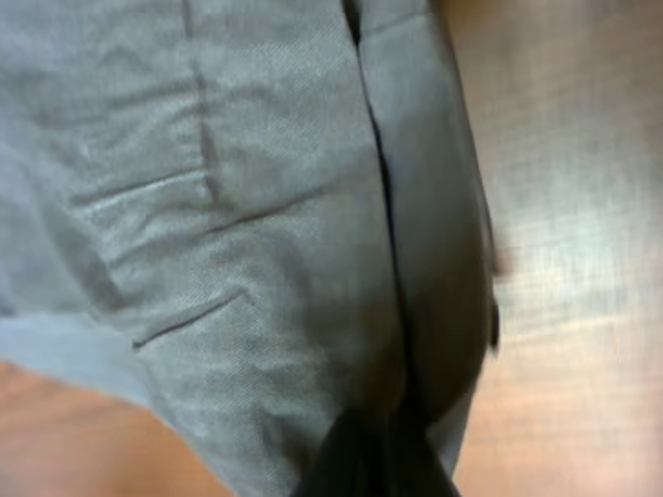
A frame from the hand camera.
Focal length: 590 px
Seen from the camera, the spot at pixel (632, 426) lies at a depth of 0.199 metres.
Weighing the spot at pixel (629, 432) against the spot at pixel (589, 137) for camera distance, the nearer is the spot at pixel (589, 137).
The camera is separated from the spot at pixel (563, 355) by 0.192 metres.
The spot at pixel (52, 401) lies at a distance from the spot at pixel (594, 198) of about 0.317 metres.
